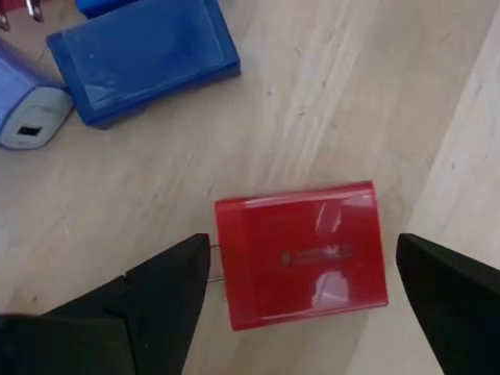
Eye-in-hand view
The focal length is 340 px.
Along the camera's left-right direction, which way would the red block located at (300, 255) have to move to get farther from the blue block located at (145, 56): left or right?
Right.
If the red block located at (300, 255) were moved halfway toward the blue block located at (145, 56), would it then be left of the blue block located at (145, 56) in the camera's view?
No.
